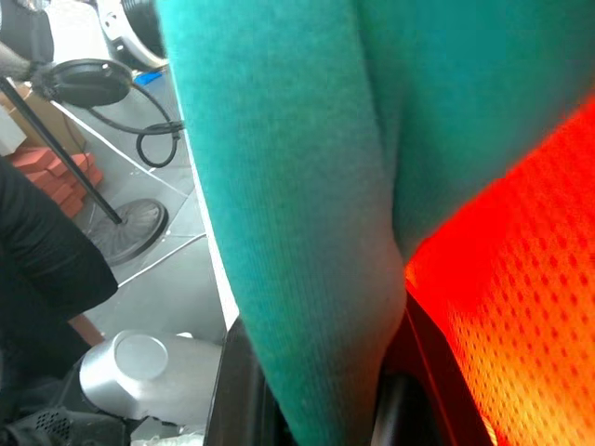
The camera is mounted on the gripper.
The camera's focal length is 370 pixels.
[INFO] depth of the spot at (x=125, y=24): 11 inches
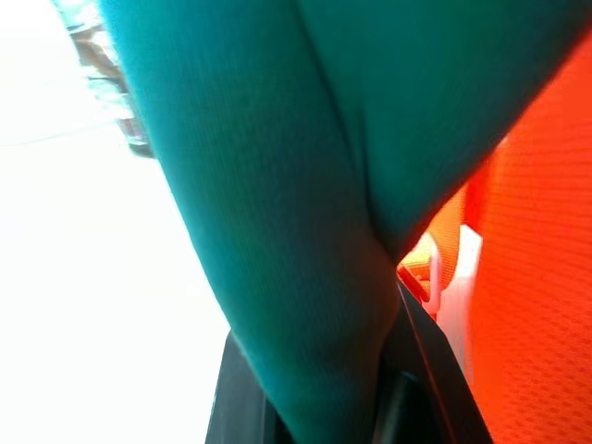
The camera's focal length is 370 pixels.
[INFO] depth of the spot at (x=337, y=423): 2 inches
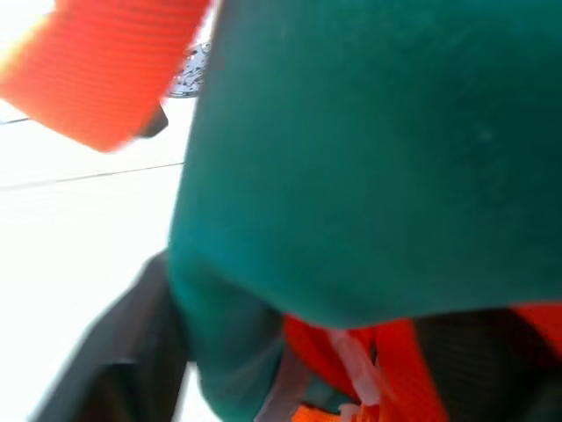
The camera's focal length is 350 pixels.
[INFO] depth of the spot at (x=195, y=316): 3 inches
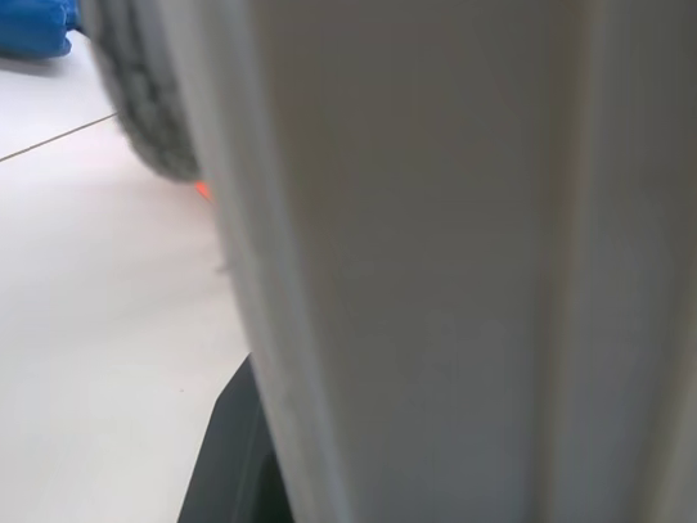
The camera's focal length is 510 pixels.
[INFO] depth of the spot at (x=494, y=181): 2 inches
